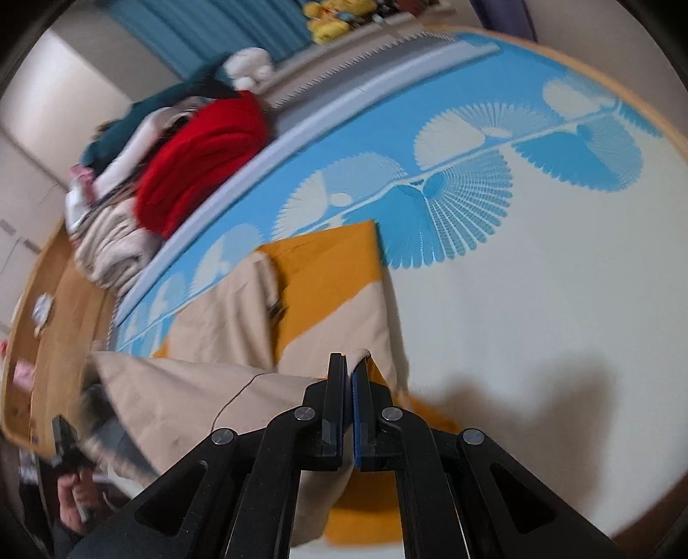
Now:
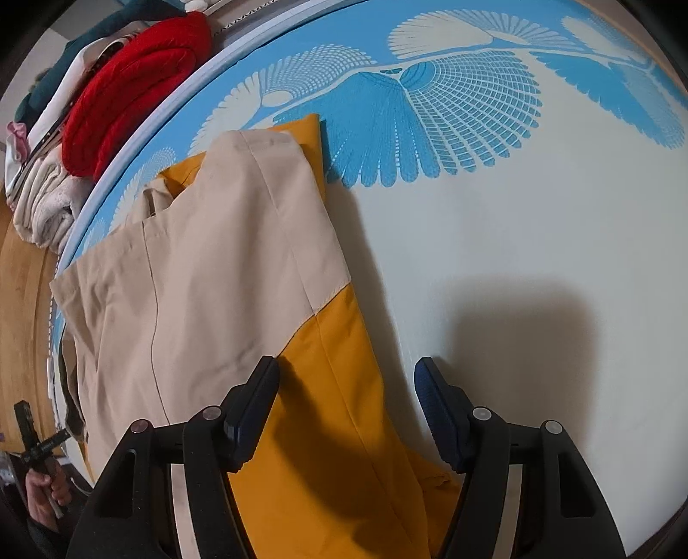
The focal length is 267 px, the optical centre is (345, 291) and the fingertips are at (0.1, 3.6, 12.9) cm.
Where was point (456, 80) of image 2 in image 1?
[457, 187]
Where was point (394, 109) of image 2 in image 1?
[419, 215]
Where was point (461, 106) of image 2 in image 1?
[459, 209]
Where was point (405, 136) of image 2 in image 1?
[426, 234]
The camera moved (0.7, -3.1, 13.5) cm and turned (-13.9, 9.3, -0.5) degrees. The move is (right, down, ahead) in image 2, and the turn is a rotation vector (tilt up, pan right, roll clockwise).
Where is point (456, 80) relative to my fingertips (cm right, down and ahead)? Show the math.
Same point in image 1: (457, 187)
Lens distortion: too large to triangulate
Depth ≈ 16.1 cm
Right of the camera ≈ 9.6 cm
Down from the camera ≈ -18.4 cm
From the fingertips = (right, down, depth) − fingertips = (9.6, -18.4, 16.1) − (0.1, 3.6, 12.9) = (9.5, -22.0, 3.2) cm
Between the fingers? no
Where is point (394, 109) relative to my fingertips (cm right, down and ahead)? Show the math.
Same point in image 1: (419, 215)
Lens distortion: too large to triangulate
Depth ≈ 17.5 cm
Right of the camera ≈ 4.0 cm
Down from the camera ≈ -14.7 cm
From the fingertips = (right, down, depth) − fingertips = (4.0, -14.7, 17.5) − (0.1, 3.6, 12.9) = (3.9, -18.3, 4.6) cm
Between the fingers? no
